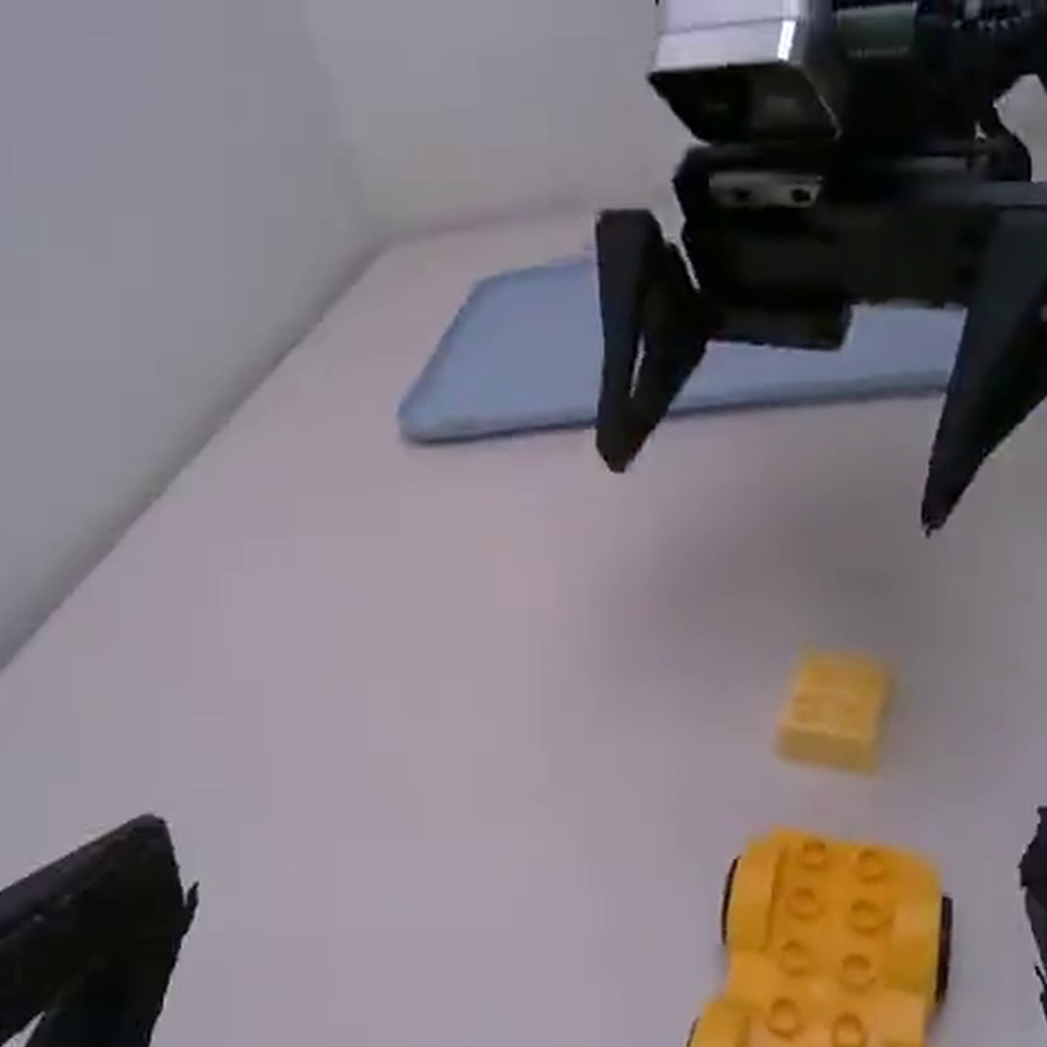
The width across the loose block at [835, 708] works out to 0.035 metres.
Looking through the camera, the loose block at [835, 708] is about 0.309 metres away.
